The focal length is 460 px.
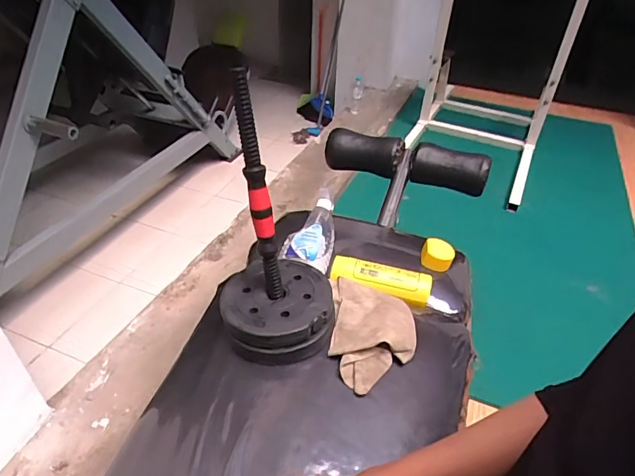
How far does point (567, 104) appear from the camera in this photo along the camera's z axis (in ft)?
7.605

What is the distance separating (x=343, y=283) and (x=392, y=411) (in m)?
0.240

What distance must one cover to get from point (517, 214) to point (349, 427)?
5.992 ft

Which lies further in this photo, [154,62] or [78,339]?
[154,62]

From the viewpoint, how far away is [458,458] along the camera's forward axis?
1.301 ft

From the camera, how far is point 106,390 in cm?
130.8

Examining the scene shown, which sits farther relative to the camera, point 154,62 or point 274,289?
point 154,62

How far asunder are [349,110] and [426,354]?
6.635 ft

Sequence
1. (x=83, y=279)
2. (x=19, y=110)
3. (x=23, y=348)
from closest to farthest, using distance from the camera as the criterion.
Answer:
(x=19, y=110) → (x=23, y=348) → (x=83, y=279)

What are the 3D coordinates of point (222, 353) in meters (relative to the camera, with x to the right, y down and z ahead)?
(-0.162, 0.198, 0.790)

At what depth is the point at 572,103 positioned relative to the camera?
234.6cm

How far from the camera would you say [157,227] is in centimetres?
226.9

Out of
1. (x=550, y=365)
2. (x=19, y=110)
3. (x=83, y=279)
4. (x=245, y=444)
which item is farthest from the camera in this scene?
(x=550, y=365)

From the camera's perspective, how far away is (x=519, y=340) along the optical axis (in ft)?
7.295

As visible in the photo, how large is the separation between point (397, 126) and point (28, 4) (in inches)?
68.65

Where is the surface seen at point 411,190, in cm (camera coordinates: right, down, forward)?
(39.8, -20.0, 196.4)

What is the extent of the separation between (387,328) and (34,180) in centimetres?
211.1

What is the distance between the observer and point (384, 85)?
8.156 ft

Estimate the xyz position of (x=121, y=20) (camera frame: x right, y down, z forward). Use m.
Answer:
(-0.757, -0.841, 1.787)

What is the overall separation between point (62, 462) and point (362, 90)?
209.2cm

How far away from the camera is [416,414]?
643 mm

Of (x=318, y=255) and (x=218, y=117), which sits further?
(x=218, y=117)

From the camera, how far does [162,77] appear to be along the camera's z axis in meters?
2.080
